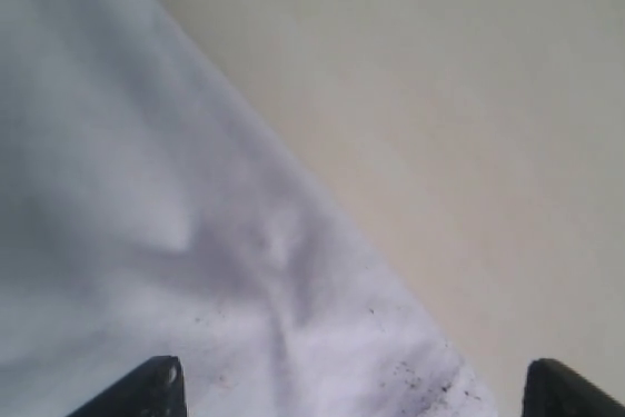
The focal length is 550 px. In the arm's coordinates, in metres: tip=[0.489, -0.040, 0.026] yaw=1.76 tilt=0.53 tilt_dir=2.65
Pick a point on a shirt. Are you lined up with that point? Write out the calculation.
Shirt: at (168, 222)
Where the gripper would land: (295, 359)
Offset right in the picture: about -0.036 m
Offset up in the picture: about 0.039 m
Picture right, in the arm's axes = (cos(yaw), sin(yaw)) = (cos(1.76), sin(1.76)) = (-0.188, 0.982)
Picture up, in the arm's axes = (-sin(yaw), cos(yaw)) = (-0.982, -0.188)
Move = offset right * picture right + offset up * picture up = -0.036 * (-0.188, 0.982) + 0.039 * (-0.982, -0.188) = (-0.032, -0.043) m
Target = tip + move = (0.489, -0.040) + (-0.032, -0.043) = (0.457, -0.083) m
Length of the move = sqrt((-0.032)^2 + (-0.043)^2) = 0.054 m
Lined up (within 0.02 m)? 0.054 >= 0.02, so no
